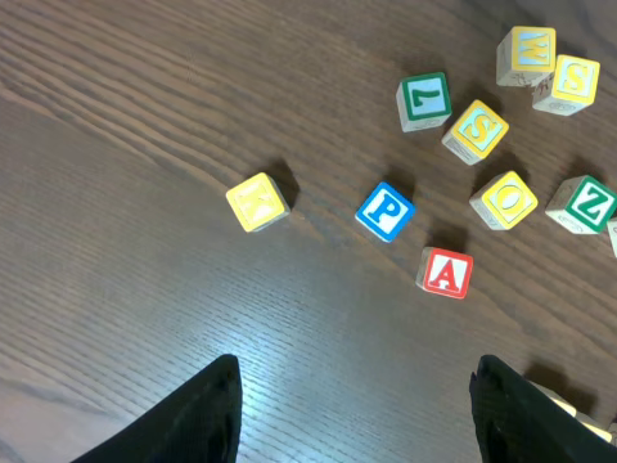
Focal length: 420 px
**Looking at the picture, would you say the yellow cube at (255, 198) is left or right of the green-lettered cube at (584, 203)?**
left

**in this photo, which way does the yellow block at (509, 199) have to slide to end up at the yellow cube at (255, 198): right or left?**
left

